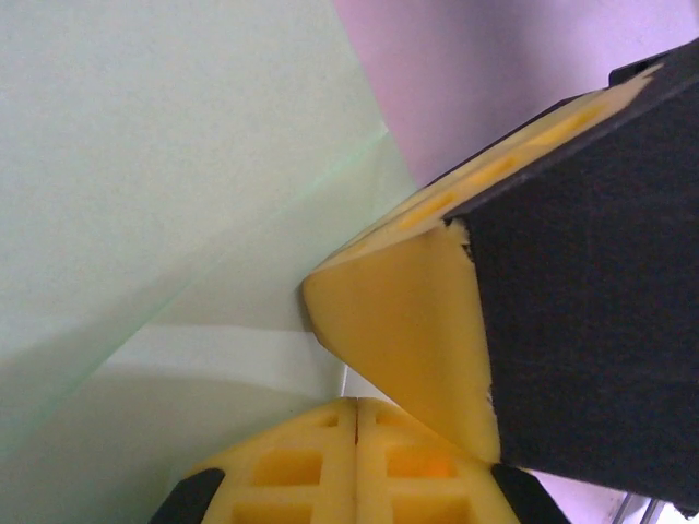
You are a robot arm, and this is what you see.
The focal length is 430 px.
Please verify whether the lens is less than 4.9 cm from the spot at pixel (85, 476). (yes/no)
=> no
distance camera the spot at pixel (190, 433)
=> 0.075 m
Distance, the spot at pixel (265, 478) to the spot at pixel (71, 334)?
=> 0.036 m
